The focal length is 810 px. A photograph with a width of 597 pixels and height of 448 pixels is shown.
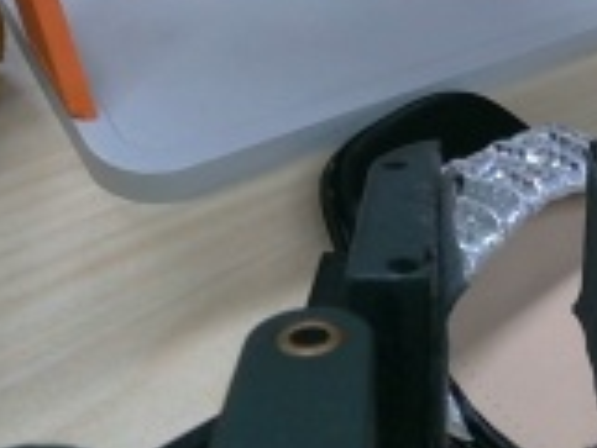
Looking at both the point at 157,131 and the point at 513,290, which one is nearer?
the point at 513,290

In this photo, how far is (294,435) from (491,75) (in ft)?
0.772

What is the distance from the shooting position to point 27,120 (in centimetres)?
26.0

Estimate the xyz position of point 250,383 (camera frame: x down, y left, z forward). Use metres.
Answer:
(0.013, 0.003, 0.068)

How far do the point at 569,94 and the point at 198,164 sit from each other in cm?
13.9

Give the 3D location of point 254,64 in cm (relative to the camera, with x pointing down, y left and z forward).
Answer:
(-5.2, 1.4, 26.8)

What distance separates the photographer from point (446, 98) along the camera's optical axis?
10.36 inches

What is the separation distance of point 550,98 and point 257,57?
0.106 m

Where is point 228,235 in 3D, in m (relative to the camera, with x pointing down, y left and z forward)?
(0.003, 0.019, 0.234)

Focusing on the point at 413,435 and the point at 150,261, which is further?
the point at 150,261

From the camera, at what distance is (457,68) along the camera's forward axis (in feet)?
0.894

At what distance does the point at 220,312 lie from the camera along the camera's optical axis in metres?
0.218

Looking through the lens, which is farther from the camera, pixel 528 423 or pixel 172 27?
pixel 172 27

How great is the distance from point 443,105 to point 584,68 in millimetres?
75

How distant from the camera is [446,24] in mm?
290

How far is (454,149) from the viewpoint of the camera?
0.248 metres

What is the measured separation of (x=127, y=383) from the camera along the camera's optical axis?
204 mm

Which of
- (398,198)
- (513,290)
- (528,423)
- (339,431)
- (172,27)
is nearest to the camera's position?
(339,431)

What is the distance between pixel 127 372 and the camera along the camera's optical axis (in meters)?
0.206

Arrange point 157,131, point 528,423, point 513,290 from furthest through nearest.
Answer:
point 157,131, point 513,290, point 528,423

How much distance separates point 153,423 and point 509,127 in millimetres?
139

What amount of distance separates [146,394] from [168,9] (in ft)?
0.464

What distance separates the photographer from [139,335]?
0.213 meters
